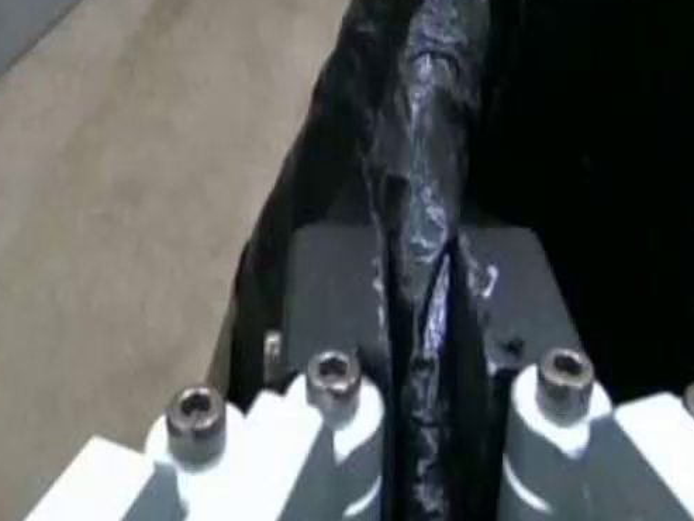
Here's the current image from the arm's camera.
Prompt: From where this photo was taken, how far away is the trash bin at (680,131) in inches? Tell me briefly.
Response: The trash bin at (680,131) has a depth from the camera of 7.9 inches.

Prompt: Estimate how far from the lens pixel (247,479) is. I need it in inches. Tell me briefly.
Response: The camera is separated from pixel (247,479) by 2.7 inches.

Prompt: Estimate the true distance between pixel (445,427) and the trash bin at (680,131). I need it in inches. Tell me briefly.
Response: The estimated distance from the trash bin at (680,131) to pixel (445,427) is 5.6 inches.

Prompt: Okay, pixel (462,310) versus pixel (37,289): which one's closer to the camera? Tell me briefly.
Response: Comparing pixel (462,310) with pixel (37,289), the nearer to the camera is pixel (462,310).

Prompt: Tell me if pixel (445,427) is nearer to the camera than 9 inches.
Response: Yep.

